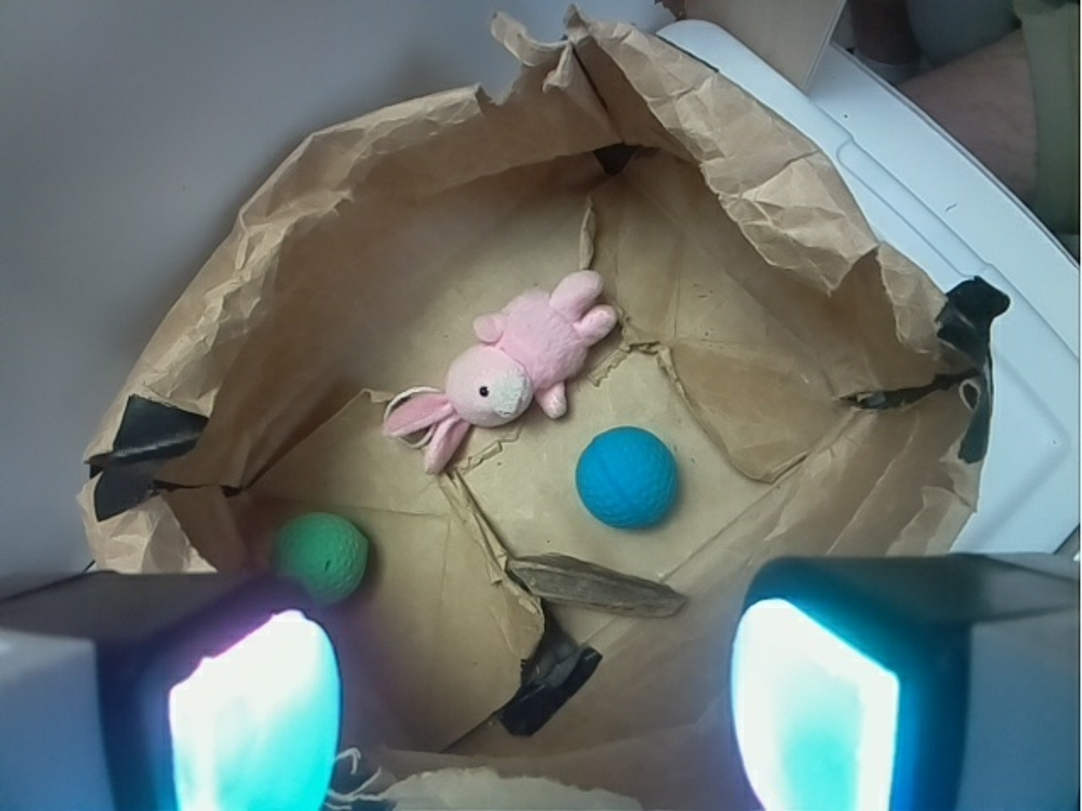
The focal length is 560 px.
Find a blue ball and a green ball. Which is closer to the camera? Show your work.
Blue ball: pixel (626, 478), depth: about 20.8 cm
Green ball: pixel (323, 555), depth: about 23.3 cm
Compare the depths: 20.8 < 23.3
Answer: blue ball
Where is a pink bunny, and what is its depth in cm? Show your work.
Pixel: (516, 370)
Edges: (384, 434), (616, 318)
Span in the image = sqrt((616 - 384)^2 + (434 - 318)^2) = 259 px
Actual span: about 10.8 cm
Depth = focal length * actual span / span in the image = 560 * 10.8 / 259 = 23.4 cm
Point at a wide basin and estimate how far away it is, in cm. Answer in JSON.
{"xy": [927, 203], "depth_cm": 23.5}
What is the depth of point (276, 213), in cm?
18.3
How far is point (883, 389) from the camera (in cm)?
19.9
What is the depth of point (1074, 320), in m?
0.21
